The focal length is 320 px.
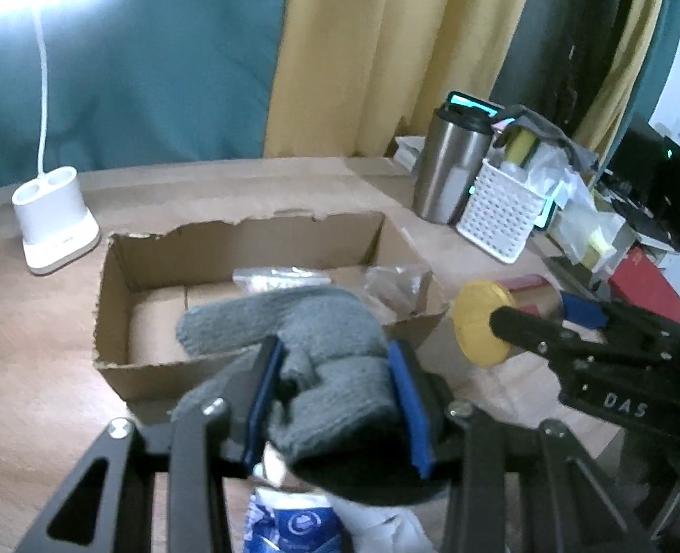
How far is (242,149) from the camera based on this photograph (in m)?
0.49

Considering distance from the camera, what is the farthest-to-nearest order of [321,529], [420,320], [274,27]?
[274,27]
[420,320]
[321,529]

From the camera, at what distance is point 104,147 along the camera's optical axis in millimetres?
375

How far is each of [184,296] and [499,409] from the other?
0.997 feet

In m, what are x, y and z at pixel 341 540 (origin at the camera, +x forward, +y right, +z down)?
(0.152, 0.001, 0.165)

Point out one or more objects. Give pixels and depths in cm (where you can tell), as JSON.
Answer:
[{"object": "grey glove", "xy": [315, 347], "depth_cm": 12.2}, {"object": "cardboard box", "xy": [152, 357]}]

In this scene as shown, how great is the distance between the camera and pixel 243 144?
48.1 cm

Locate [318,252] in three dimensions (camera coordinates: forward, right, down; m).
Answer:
(0.311, -0.020, -0.023)

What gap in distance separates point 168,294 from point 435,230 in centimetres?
35.1

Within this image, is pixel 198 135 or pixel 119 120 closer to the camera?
pixel 119 120

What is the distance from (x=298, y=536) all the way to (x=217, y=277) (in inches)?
8.89

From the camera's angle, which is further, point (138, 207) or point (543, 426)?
point (138, 207)

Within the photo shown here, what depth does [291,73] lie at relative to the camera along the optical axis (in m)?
0.41

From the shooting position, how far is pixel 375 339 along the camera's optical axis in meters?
0.13

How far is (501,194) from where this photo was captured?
370 millimetres

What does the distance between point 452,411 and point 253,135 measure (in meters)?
0.51

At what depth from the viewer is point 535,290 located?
17.9 centimetres

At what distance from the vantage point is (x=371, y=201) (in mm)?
466
